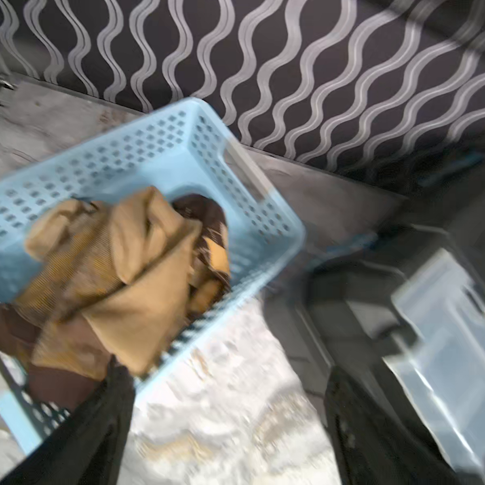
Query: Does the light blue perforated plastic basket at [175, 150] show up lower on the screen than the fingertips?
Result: no
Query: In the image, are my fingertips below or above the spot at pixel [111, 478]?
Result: above
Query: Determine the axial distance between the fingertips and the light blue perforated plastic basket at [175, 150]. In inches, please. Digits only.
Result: 12.8
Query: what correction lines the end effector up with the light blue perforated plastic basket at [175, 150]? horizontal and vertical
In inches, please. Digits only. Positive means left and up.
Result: [+3.0, +0.3]
